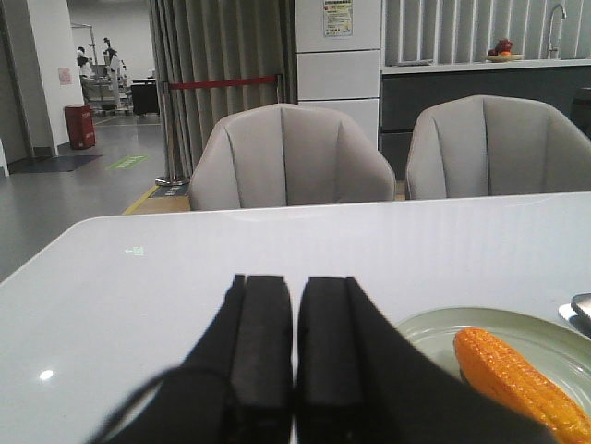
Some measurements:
**In this photo, does pixel (556, 128) lie less than 300 cm from the point the shot was taken from?
[A] No
[B] Yes**
B

**What is the direct line distance between pixel (262, 203) and pixel (276, 376)?
[A] 40.4 cm
[B] 66.1 cm
[C] 24.7 cm
[D] 108.0 cm**
D

**Pixel (94, 340) to pixel (126, 247), how far?
[A] 24.3 cm
[B] 91.1 cm
[C] 47.0 cm**
A

**Is pixel (262, 203) less than 230 cm from the camera?
[A] Yes
[B] No**
A

**What's the distance to pixel (506, 147) from the camera position?
[A] 118.4 cm
[B] 45.2 cm
[C] 28.0 cm
[D] 73.2 cm**
A

